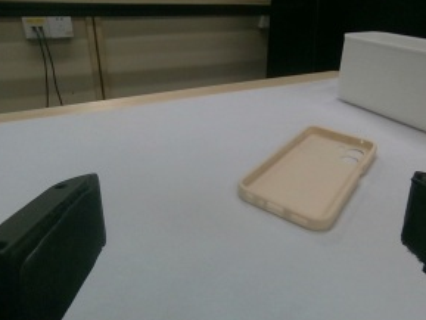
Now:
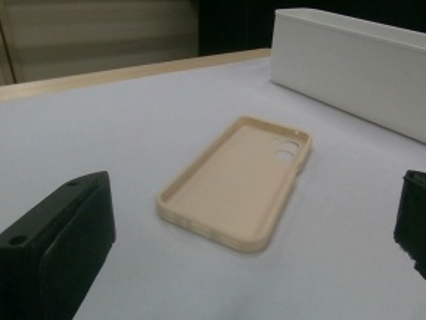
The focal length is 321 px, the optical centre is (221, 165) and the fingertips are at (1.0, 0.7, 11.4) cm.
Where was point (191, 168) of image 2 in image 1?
[267, 163]
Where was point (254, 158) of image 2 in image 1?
[321, 160]
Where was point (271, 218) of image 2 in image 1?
[336, 206]
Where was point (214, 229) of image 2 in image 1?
[287, 208]
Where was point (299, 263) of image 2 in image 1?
[361, 243]
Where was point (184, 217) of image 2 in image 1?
[262, 198]
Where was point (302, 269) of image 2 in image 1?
[363, 247]
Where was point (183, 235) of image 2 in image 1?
[259, 212]
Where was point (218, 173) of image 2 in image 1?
[289, 169]
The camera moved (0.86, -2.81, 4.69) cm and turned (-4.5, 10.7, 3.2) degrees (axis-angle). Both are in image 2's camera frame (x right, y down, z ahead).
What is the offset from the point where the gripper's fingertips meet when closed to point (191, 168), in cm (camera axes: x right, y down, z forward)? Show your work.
Same point in image 1: (267, 163)
Lens distortion: small
Corrected for the turn = (267, 163) rotated by (4.5, -10.7, -3.2) degrees = (206, 137)
Parallax in y = 137 - 168 = -31 px
Pixels from centre = 137 - 165 = -28 px
Depth = (focal length × move down - pixels from centre × move ahead) / parallax = (321 × (-2.81) - (-28) × 4.69) / (-31) = (-902.01 - (-131.32)) / (-31) = -770.69 / (-31) = 24.9 cm
Right of the camera = (x - centre x) × depth / focal length = (191 - 221) × 24.9 / 321 = -2.3 cm
Down from the camera = (y - centre y) × depth / focal length = (168 - 165) × 24.9 / 321 = 0.2 cm
Offset = (right, down, depth) - fingertips = (-2.3, 0.2, 24.9) - (1.0, 0.7, 11.4) = (-3.3, -0.5, 13.5) cm
Is that point where the fingertips would close? no
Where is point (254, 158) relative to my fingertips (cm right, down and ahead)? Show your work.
Same point in image 1: (321, 160)
Lens distortion: small
Corrected for the turn = (321, 160) rotated by (4.5, -10.7, -3.2) degrees = (257, 132)
Parallax in y = 132 - 158 = -26 px
Pixels from centre = 132 - 165 = -33 px
Depth = (focal length × move down - pixels from centre × move ahead) / parallax = (321 × (-2.81) - (-33) × 4.69) / (-26) = (-902.01 - (-154.77)) / (-26) = -747.24 / (-26) = 28.7 cm
Right of the camera = (x - centre x) × depth / focal length = (254 - 221) × 28.7 / 321 = 3.0 cm
Down from the camera = (y - centre y) × depth / focal length = (158 - 165) × 28.7 / 321 = -0.6 cm
Offset = (right, down, depth) - fingertips = (3.0, -0.6, 28.7) - (1.0, 0.7, 11.4) = (2.0, -1.3, 17.3) cm
Is that point where the fingertips would close? no
